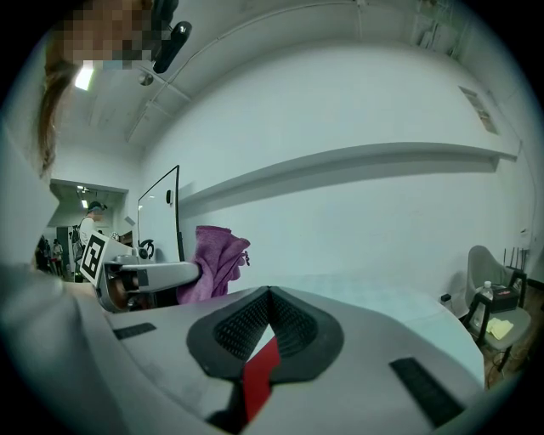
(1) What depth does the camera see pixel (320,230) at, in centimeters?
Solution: Roughly 75.9 cm.
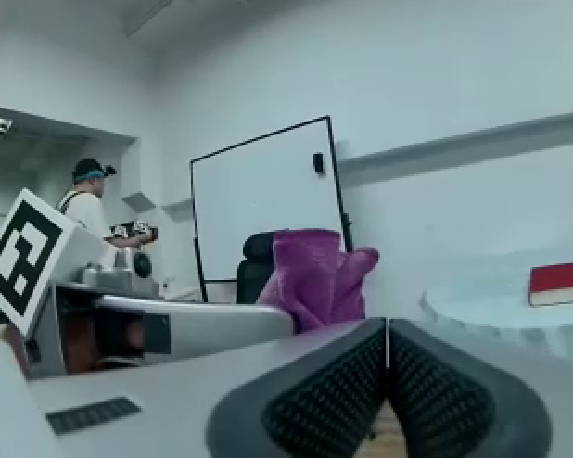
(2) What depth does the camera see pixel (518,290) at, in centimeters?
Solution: Roughly 74.6 cm.
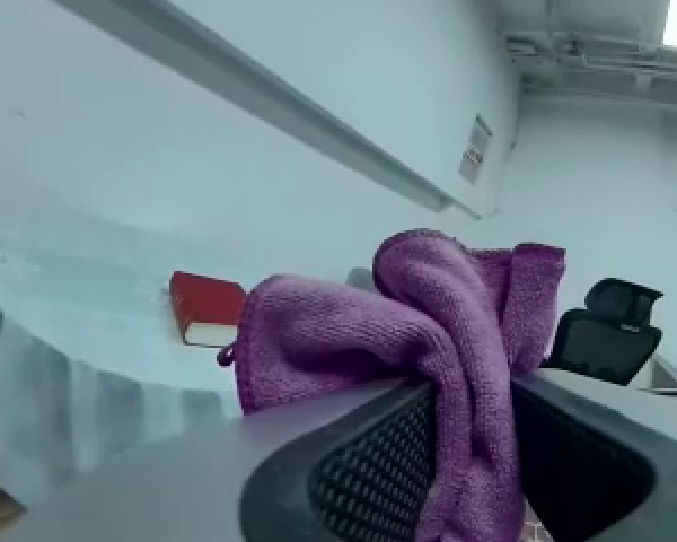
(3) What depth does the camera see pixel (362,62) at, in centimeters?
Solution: Roughly 145.2 cm.
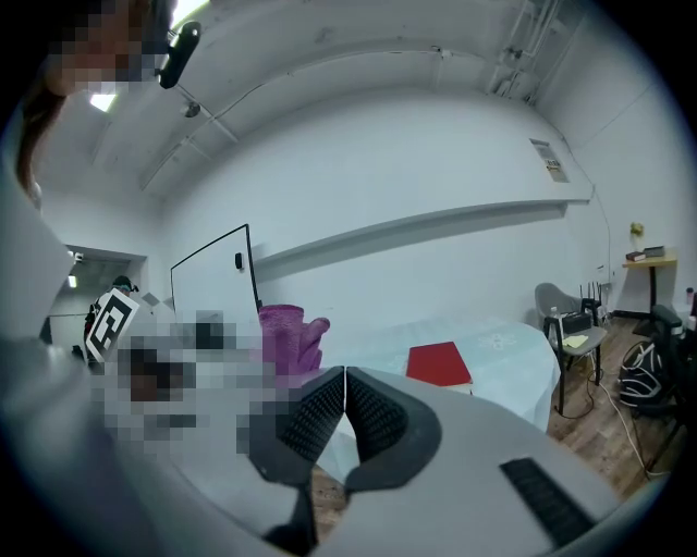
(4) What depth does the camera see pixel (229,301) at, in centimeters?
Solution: Roughly 101.5 cm.
